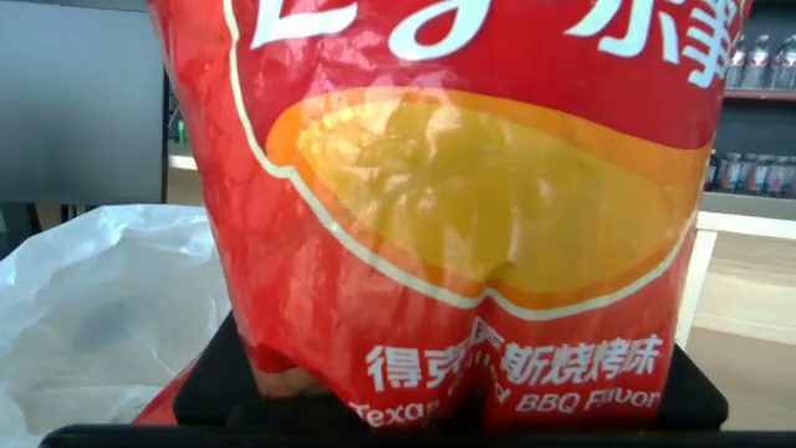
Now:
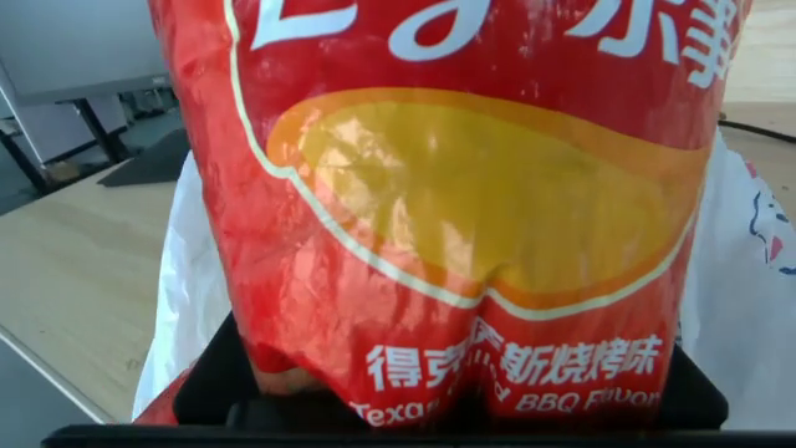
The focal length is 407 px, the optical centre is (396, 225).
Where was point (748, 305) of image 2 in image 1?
hidden
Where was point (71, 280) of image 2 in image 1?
out of view
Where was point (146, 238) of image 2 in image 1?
out of view
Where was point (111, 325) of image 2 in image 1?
out of view
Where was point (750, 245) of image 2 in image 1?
hidden
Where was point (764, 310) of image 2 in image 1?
hidden
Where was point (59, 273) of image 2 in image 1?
out of view
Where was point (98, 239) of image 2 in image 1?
out of view
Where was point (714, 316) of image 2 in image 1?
hidden
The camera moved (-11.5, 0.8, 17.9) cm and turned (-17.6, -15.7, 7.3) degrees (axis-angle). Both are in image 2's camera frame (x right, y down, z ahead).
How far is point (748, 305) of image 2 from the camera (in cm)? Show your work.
Same point in image 1: hidden, so can't triangulate
Estimated depth: about 13.5 cm
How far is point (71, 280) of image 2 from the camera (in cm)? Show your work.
Same point in image 1: out of view, so can't triangulate
Estimated depth: about 37.4 cm
